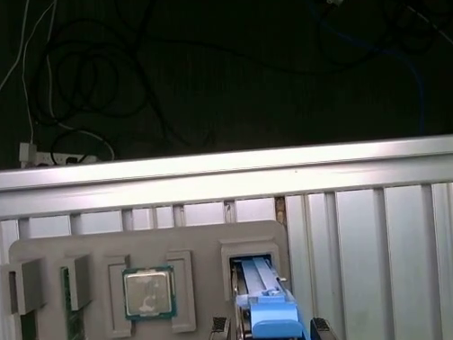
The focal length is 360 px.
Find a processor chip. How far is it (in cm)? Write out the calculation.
Pixel: (148, 287)
Opposite edges: (147, 268), (150, 319)
Size in pixels = sqrt((150 - 147)^2 + (319 - 268)^2) = 51 px
Real size: about 3.7 cm
Depth = focal length * real size / size in pixels = 360 * 3.7 / 51 = 26.1 cm
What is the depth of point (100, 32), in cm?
109.8
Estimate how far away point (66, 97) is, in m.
1.100
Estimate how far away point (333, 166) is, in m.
0.283
